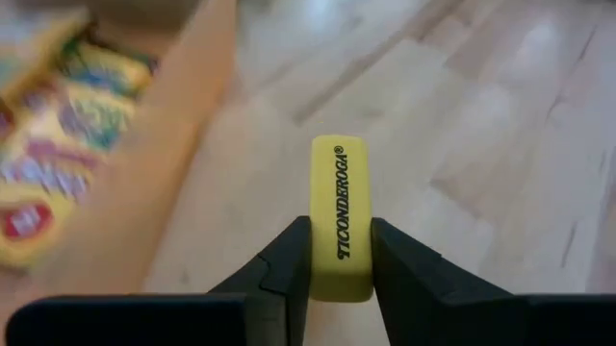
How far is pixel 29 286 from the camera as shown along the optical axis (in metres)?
0.119

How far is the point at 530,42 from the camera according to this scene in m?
0.341

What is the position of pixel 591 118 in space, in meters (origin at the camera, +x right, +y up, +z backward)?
(0.252, 0.053, -0.277)

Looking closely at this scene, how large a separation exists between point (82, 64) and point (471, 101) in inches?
11.54

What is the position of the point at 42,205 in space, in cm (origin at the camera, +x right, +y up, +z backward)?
(-13.0, -1.4, -15.0)

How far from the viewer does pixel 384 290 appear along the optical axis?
0.285 feet

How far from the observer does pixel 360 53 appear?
0.900 feet

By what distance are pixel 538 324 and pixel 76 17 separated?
12.05 inches

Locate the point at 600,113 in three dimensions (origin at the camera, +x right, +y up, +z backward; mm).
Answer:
(266, 58, -284)

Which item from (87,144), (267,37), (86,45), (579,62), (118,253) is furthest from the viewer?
(579,62)

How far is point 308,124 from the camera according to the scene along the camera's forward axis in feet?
0.698

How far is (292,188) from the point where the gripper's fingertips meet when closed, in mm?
75

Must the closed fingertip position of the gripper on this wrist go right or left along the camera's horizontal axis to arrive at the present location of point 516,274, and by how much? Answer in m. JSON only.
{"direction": "right", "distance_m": 0.106}

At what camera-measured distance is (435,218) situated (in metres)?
0.186

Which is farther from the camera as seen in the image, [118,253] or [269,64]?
[269,64]

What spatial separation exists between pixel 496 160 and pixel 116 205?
240 mm

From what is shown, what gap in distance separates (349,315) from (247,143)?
0.114m

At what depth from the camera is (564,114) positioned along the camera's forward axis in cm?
27.3

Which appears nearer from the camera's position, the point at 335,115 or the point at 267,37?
the point at 335,115

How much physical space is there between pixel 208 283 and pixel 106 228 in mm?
52

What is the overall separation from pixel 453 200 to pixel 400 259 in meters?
0.140

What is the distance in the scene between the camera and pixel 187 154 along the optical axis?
18.1 cm

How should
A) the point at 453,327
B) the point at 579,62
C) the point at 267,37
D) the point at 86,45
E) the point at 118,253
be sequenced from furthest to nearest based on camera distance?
the point at 579,62 > the point at 267,37 > the point at 86,45 > the point at 118,253 > the point at 453,327

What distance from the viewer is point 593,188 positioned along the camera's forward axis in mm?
226

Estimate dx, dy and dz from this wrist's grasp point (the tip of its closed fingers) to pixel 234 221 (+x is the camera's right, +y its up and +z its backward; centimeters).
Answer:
(-5.0, -0.4, -5.4)

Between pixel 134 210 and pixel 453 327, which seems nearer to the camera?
pixel 453 327

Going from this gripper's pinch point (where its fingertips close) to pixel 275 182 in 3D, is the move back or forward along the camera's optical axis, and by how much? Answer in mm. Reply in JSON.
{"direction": "forward", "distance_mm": 72}
